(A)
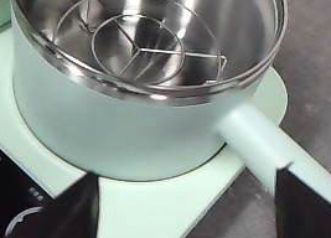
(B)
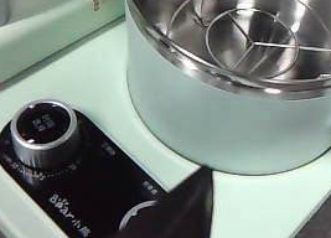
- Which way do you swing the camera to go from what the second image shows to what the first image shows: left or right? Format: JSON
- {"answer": "right"}
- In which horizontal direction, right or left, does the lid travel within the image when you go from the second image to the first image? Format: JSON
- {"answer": "left"}
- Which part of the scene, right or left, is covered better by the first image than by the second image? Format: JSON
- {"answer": "right"}
